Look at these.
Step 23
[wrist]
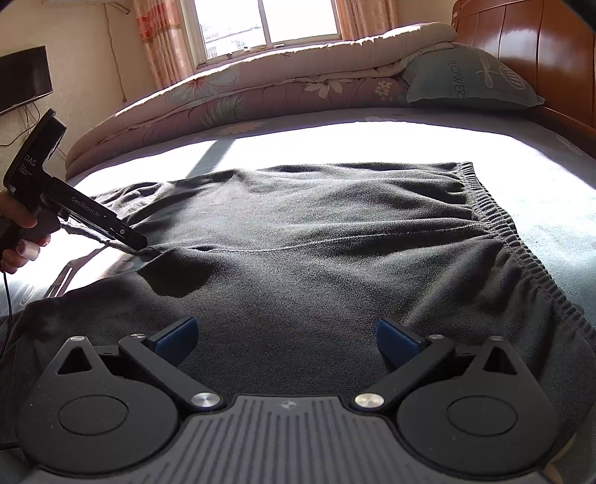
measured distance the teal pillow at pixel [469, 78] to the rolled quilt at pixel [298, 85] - 20 inches.
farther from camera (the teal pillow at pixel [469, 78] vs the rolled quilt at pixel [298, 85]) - The rolled quilt.
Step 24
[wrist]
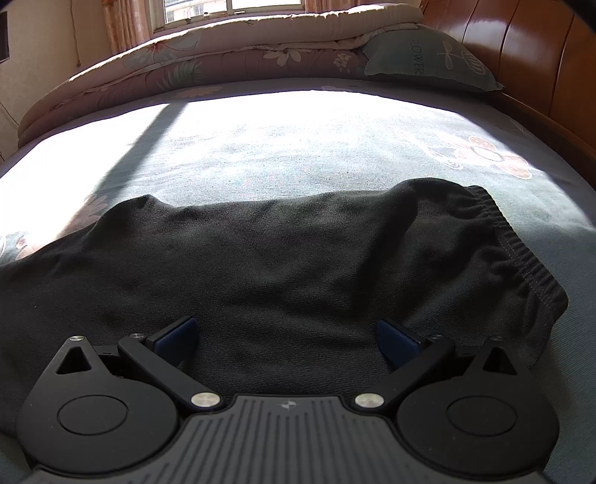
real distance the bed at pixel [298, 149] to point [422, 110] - 13 inches.
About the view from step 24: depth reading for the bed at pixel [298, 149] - 12 inches.
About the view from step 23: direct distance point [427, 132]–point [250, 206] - 14 inches.
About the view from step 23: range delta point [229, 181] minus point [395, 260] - 7 inches.
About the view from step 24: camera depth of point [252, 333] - 6 inches.
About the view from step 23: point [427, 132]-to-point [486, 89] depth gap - 3 inches.
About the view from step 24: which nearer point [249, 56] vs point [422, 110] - Point [422, 110].
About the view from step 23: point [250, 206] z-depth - 11 inches.
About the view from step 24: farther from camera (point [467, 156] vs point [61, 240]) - Point [467, 156].
